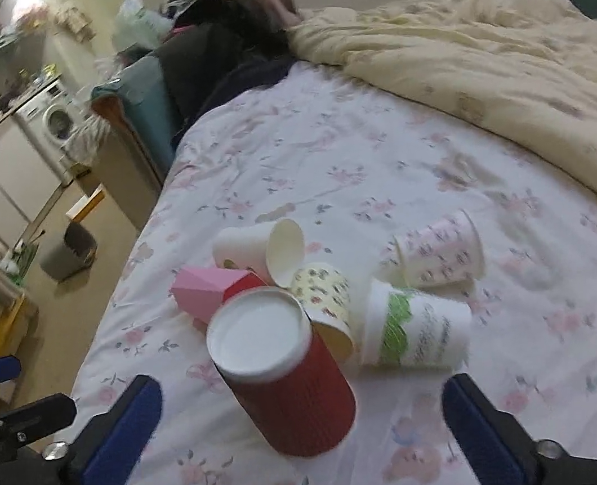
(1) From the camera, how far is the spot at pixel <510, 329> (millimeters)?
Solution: around 260 mm
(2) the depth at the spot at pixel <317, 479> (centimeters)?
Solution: around 21.6 cm
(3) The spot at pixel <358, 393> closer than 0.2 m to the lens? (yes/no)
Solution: no
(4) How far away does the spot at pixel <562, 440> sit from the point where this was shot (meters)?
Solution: around 0.171 m
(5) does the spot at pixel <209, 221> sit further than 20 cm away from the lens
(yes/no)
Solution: yes
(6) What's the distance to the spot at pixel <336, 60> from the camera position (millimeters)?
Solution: around 773 mm
